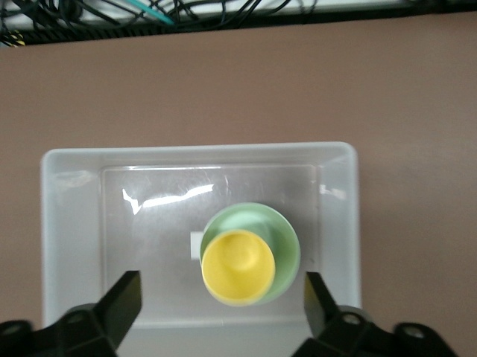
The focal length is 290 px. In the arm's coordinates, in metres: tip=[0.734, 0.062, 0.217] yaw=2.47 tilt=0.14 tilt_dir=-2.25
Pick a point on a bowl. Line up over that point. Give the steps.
Bowl: pixel (287, 238)
Where the gripper would land: (231, 246)
Gap right in the image ≈ 0.065 m
Gap up in the image ≈ 0.004 m
Image right, in the arm's axes = (cos(yaw), sin(yaw)) = (cos(2.47), sin(2.47)) = (-0.783, 0.622)
Image up, in the arm's axes = (-sin(yaw), cos(yaw)) = (-0.622, -0.783)
Move = gap right · image right + gap up · image up = 0.065 · (-0.783, 0.622) + 0.004 · (-0.622, -0.783) = (-0.053, 0.037) m
New position = tip + move = (0.734, 0.062) + (-0.053, 0.037) = (0.681, 0.099) m
Distance to move = √((-0.053)² + 0.037²) = 0.065 m
Lined up already (within 0.02 m)? 0.065 ≥ 0.02, so no
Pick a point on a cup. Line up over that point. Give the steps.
Cup: pixel (238, 266)
Where the gripper would land: (231, 246)
Gap right in the image ≈ 0.007 m
Gap up in the image ≈ -0.021 m
Image right, in the arm's axes = (cos(yaw), sin(yaw)) = (cos(2.47), sin(2.47)) = (-0.783, 0.622)
Image up, in the arm's axes = (-sin(yaw), cos(yaw)) = (-0.622, -0.783)
Move = gap right · image right + gap up · image up = 0.007 · (-0.783, 0.622) + (-0.021) · (-0.622, -0.783) = (0.008, 0.021) m
New position = tip + move = (0.734, 0.062) + (0.008, 0.021) = (0.742, 0.083) m
Distance to move = √(0.008² + 0.021²) = 0.022 m
Lined up already (within 0.02 m)? 0.022 ≥ 0.02, so no
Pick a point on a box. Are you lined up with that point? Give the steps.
Box: pixel (197, 149)
Where the gripper would land: (231, 246)
Gap right in the image ≈ -0.032 m
Gap up in the image ≈ 0.103 m
Image right, in the arm's axes = (cos(yaw), sin(yaw)) = (cos(2.47), sin(2.47)) = (-0.783, 0.622)
Image up, in the arm's axes = (-sin(yaw), cos(yaw)) = (-0.622, -0.783)
Move = gap right · image right + gap up · image up = -0.032 · (-0.783, 0.622) + 0.103 · (-0.622, -0.783) = (-0.039, -0.101) m
New position = tip + move = (0.734, 0.062) + (-0.039, -0.101) = (0.695, -0.039) m
Distance to move = √((-0.039)² + (-0.101)²) = 0.108 m
Lined up (within 0.02 m)? 0.108 ≥ 0.02, so no
